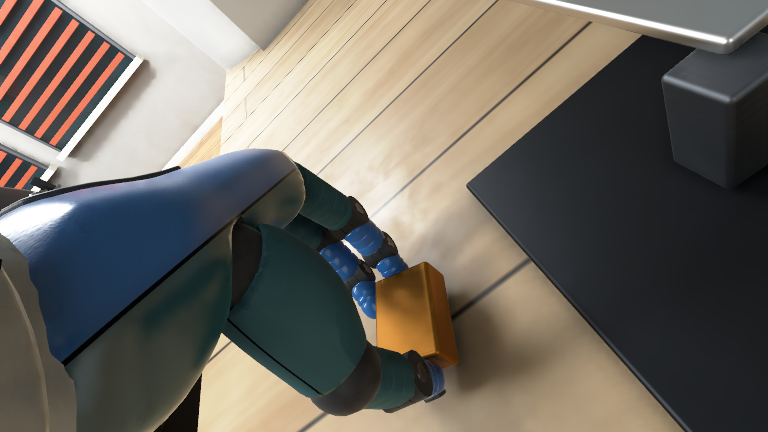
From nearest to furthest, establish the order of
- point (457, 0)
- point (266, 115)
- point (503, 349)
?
point (503, 349) → point (457, 0) → point (266, 115)

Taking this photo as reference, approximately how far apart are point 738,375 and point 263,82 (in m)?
0.669

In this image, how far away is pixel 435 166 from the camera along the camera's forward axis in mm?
236

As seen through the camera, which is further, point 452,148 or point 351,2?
point 351,2

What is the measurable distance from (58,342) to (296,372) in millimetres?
52

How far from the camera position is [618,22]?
123mm

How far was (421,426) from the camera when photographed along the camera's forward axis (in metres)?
0.157

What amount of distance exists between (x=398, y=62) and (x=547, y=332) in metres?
0.282

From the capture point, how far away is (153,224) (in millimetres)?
64

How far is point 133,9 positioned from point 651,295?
4.426 meters

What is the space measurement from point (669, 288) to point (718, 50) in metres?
0.073

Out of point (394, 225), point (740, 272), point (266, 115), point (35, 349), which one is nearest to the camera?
point (35, 349)

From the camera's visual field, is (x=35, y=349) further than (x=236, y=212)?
No

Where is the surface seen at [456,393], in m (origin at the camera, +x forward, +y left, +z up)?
(0.155, -0.032, -0.077)

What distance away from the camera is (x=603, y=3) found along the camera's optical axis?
12.9 cm

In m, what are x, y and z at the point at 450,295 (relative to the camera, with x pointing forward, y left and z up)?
(0.181, -0.034, -0.040)

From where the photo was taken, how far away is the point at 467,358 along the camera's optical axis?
16.0cm

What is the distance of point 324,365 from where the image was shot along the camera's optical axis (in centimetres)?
8.9

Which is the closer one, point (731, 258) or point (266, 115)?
point (731, 258)

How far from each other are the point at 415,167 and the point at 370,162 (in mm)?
51

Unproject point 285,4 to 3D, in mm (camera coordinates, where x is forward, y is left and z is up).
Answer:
(711, 197, 422)

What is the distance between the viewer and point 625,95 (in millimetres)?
163

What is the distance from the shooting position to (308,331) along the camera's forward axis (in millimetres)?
85
